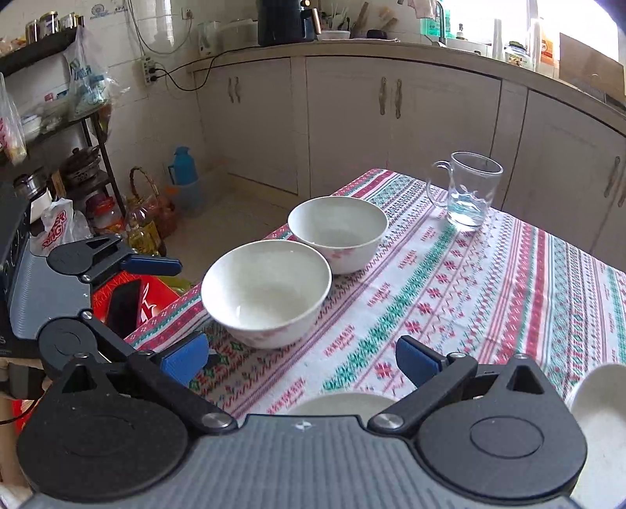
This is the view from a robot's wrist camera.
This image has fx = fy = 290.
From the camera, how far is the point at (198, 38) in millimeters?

1229 millimeters

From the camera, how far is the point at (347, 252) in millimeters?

275 millimeters

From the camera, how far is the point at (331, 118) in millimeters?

1052 millimeters

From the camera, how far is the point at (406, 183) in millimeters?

490 millimeters

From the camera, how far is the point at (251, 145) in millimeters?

1431 millimeters

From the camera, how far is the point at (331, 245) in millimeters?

362 millimeters

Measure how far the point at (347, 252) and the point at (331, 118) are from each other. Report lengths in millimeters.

975 millimeters

